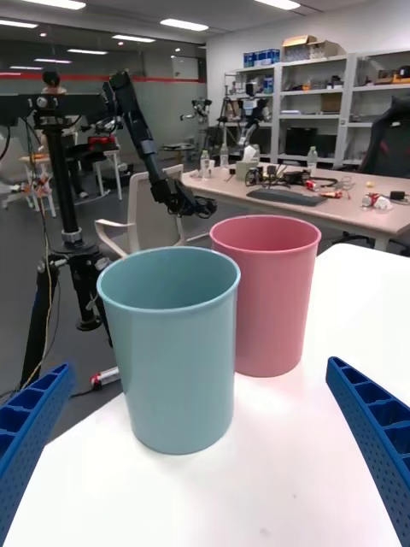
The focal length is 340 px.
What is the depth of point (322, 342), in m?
0.612
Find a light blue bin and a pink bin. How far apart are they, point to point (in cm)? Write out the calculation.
Light blue bin: pixel (172, 329), depth ≈ 32.8 cm
Pink bin: pixel (277, 265), depth ≈ 44.2 cm
Offset across the image ≈ 14.3 cm
Depth offset = 44.2 - 32.8 = 11.4 cm
Total distance = √(offset across the image² + depth offset²) = √(14.3² + 11.4²) = 18.3 cm
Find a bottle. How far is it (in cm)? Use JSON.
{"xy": [312, 158], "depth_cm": 238.4}
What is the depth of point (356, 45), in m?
5.870
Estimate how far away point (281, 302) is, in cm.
47.3
